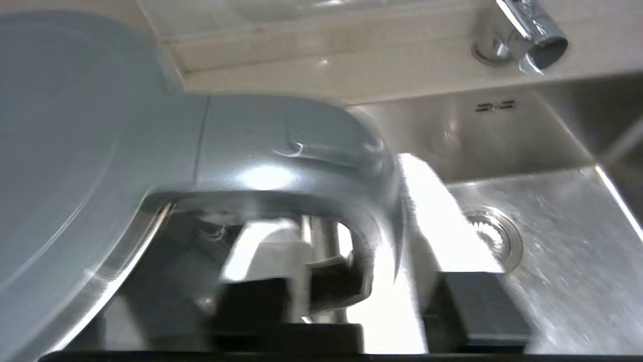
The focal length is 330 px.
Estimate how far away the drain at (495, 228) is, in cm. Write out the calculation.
Real size ≈ 9.7 cm
Endpoints: (480, 208), (519, 261)
Size in pixels = √((519 - 480)² + (261 - 208)²) = 66 px
Distance from the camera = focal length × real size / size in pixels = 330 × 9.7 / 66 = 48.5 cm
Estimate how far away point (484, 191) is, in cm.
55.4
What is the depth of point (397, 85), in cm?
39.4
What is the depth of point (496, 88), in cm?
39.6
